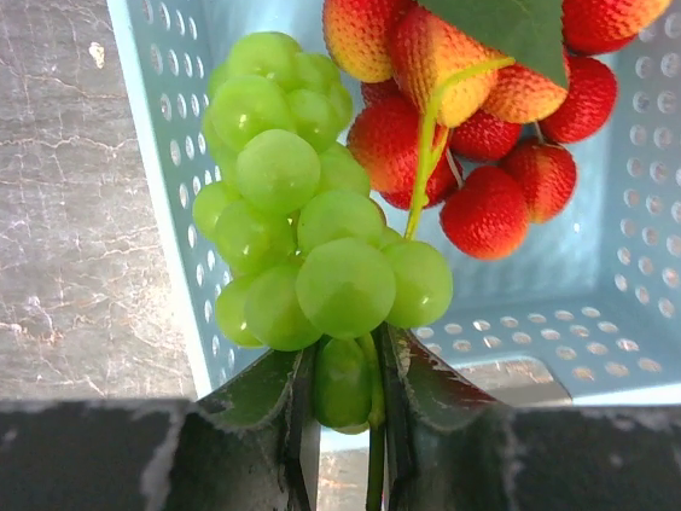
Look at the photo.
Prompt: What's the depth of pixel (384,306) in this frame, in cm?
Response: 10.7 centimeters

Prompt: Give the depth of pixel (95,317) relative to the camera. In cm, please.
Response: 25.5 centimeters

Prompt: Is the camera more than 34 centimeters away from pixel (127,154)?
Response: no

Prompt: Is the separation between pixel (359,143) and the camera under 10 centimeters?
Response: no

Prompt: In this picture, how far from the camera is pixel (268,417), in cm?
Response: 6.7 centimeters

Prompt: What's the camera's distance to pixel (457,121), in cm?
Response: 14.8 centimeters

